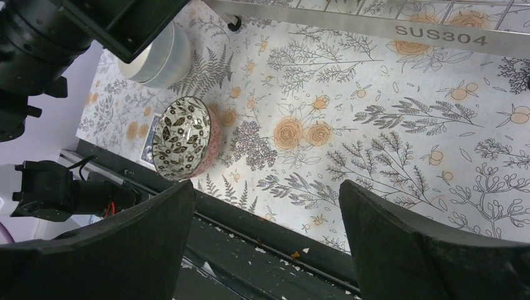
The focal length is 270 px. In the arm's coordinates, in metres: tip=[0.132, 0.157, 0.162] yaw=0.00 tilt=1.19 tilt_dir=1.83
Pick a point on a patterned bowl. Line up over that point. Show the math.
Patterned bowl: pixel (186, 139)
Spot straight below the gripper: (352, 201)
Gap right in the picture: about -0.239 m
Gap up in the picture: about 0.103 m
Picture right, in the arm's axes = (cos(yaw), sin(yaw)) = (cos(0.00), sin(0.00)) = (1.000, 0.000)
Picture up, in the arm's axes = (-sin(yaw), cos(yaw)) = (0.000, 1.000)
Move = gap right * picture right + gap up * picture up = -0.239 * (1.000, 0.000) + 0.103 * (0.000, 1.000) = (-0.239, 0.103) m
New position = tip + move = (0.132, 0.157) + (-0.239, 0.103) = (-0.107, 0.260) m
Distance to move = sqrt((-0.239)^2 + 0.103^2) = 0.260 m
Lined up before the move (within 0.02 m)? 0.260 >= 0.02, so no
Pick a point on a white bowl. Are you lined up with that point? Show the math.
White bowl: pixel (139, 71)
Spot straight below the gripper: (352, 201)
Gap right in the picture: about -0.268 m
Gap up in the picture: about 0.193 m
Picture right, in the arm's axes = (cos(yaw), sin(yaw)) = (cos(0.00), sin(0.00)) = (1.000, 0.000)
Picture up, in the arm's axes = (-sin(yaw), cos(yaw)) = (0.000, 1.000)
Move = gap right * picture right + gap up * picture up = -0.268 * (1.000, 0.000) + 0.193 * (0.000, 1.000) = (-0.268, 0.193) m
New position = tip + move = (0.132, 0.157) + (-0.268, 0.193) = (-0.136, 0.350) m
Distance to move = sqrt((-0.268)^2 + 0.193^2) = 0.330 m
Lined up (within 0.02 m)? 0.330 >= 0.02, so no
